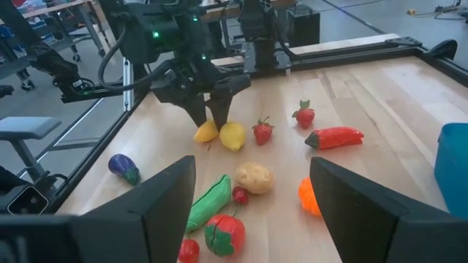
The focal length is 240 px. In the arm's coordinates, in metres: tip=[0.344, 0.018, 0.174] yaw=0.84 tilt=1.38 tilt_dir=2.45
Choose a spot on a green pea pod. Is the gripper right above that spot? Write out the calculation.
Green pea pod: at (215, 198)
Spot straight below the gripper: below the image
Offset right in the image ≈ -0.062 m
Offset up in the image ≈ 0.128 m
Image right, in the arm's axes = (cos(yaw), sin(yaw)) = (cos(0.84), sin(0.84)) = (0.667, 0.745)
Image up, in the arm's axes = (-sin(yaw), cos(yaw)) = (-0.745, 0.667)
Move = offset right * image right + offset up * image up = -0.062 * (0.667, 0.745) + 0.128 * (-0.745, 0.667) = (-0.137, 0.039) m
Goal = tip + move = (0.344, 0.018) + (-0.137, 0.039) = (0.207, 0.057) m
Length of the move = sqrt((-0.137)^2 + 0.039^2) = 0.142 m
Lined up (within 0.02 m)? 0.142 >= 0.02, so no
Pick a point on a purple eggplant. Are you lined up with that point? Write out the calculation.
Purple eggplant: at (122, 167)
Spot straight below the gripper: below the image
Offset right in the image ≈ -0.223 m
Offset up in the image ≈ 0.211 m
Image right, in the arm's axes = (cos(yaw), sin(yaw)) = (cos(0.84), sin(0.84)) = (0.667, 0.745)
Image up, in the arm's axes = (-sin(yaw), cos(yaw)) = (-0.745, 0.667)
Move = offset right * image right + offset up * image up = -0.223 * (0.667, 0.745) + 0.211 * (-0.745, 0.667) = (-0.306, -0.025) m
Goal = tip + move = (0.344, 0.018) + (-0.306, -0.025) = (0.038, -0.007) m
Length of the move = sqrt((-0.306)^2 + (-0.025)^2) = 0.307 m
Lined up (within 0.02 m)? 0.307 >= 0.02, so no
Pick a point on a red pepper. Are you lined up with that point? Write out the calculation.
Red pepper: at (329, 138)
Spot straight below the gripper: below the image
Offset right in the image ≈ 0.111 m
Offset up in the image ≈ 0.218 m
Image right, in the arm's axes = (cos(yaw), sin(yaw)) = (cos(0.84), sin(0.84)) = (0.667, 0.745)
Image up, in the arm's axes = (-sin(yaw), cos(yaw)) = (-0.745, 0.667)
Move = offset right * image right + offset up * image up = 0.111 * (0.667, 0.745) + 0.218 * (-0.745, 0.667) = (-0.088, 0.228) m
Goal = tip + move = (0.344, 0.018) + (-0.088, 0.228) = (0.256, 0.246) m
Length of the move = sqrt((-0.088)^2 + 0.228^2) = 0.244 m
Lined up (within 0.02 m)? 0.244 >= 0.02, so no
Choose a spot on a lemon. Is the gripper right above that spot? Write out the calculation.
Lemon: at (231, 132)
Spot straight below the gripper: below the image
Offset right in the image ≈ -0.041 m
Offset up in the image ≈ 0.261 m
Image right, in the arm's axes = (cos(yaw), sin(yaw)) = (cos(0.84), sin(0.84)) = (0.667, 0.745)
Image up, in the arm's axes = (-sin(yaw), cos(yaw)) = (-0.745, 0.667)
Move = offset right * image right + offset up * image up = -0.041 * (0.667, 0.745) + 0.261 * (-0.745, 0.667) = (-0.222, 0.144) m
Goal = tip + move = (0.344, 0.018) + (-0.222, 0.144) = (0.122, 0.162) m
Length of the move = sqrt((-0.222)^2 + 0.144^2) = 0.265 m
Lined up (within 0.02 m)? 0.265 >= 0.02, so no
